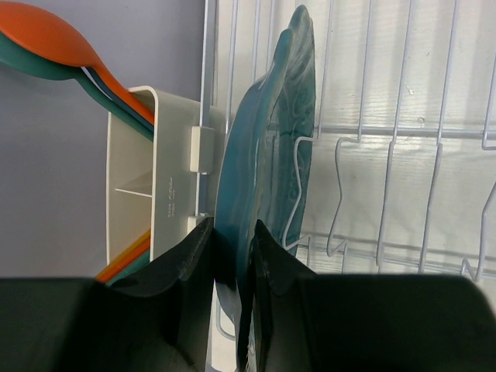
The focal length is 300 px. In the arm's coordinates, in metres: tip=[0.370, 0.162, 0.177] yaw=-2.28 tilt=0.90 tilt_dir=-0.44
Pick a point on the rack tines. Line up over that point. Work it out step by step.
Rack tines: pixel (387, 132)
Spot straight below the gripper: (233, 225)
Error right in the picture ~ 0.086 m
Error up in the picture ~ 0.066 m
Picture right, in the arm's axes = (cos(yaw), sin(yaw)) = (cos(-2.28), sin(-2.28)) = (-0.651, -0.759)
Picture up, in the arm's axes = (-sin(yaw), cos(yaw)) = (0.759, -0.651)
Move = error right * picture right + error up * picture up = 0.086 * (-0.651, -0.759) + 0.066 * (0.759, -0.651) = (-0.006, -0.108) m
Goal = tip + move = (0.370, 0.162) + (-0.006, -0.108) = (0.364, 0.054) m
Distance to move = sqrt((-0.006)**2 + (-0.108)**2) = 0.108 m
Lined up already (within 0.02 m)? 0.108 >= 0.02, so no
